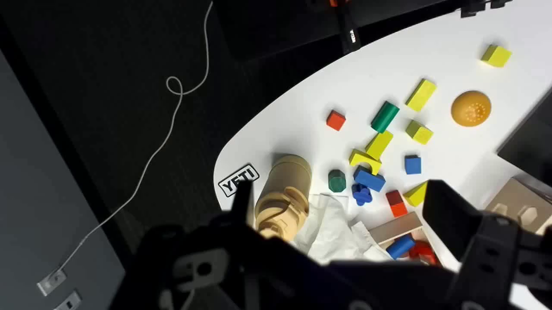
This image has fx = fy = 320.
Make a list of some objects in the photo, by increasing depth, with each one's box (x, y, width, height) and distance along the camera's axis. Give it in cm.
tan water bottle: [255, 155, 56, 86]; 48.8 cm
yellow block: [481, 45, 31, 22]; 56.4 cm
yellow block: [406, 79, 30, 33]; 60.3 cm
orange dome: [451, 91, 40, 36]; 60.8 cm
yellow block: [406, 120, 27, 25]; 61.2 cm
cardboard box: [486, 178, 66, 57]; 61.4 cm
green block: [371, 101, 28, 32]; 61.8 cm
red block: [326, 110, 20, 21]; 63.8 cm
blue block: [386, 234, 29, 26]; 64.8 cm
yellow block: [365, 130, 28, 30]; 64.9 cm
yellow block: [349, 149, 33, 26]; 65.3 cm
red block: [408, 241, 30, 24]; 65.8 cm
blue block: [352, 184, 20, 22]; 66.1 cm
blue block: [405, 155, 16, 19]; 66.2 cm
green block: [328, 170, 18, 22]; 66.2 cm
blue block: [354, 166, 32, 26]; 66.3 cm
red block: [386, 190, 22, 28]; 66.5 cm
cardboard box: [369, 212, 72, 54]; 68.2 cm

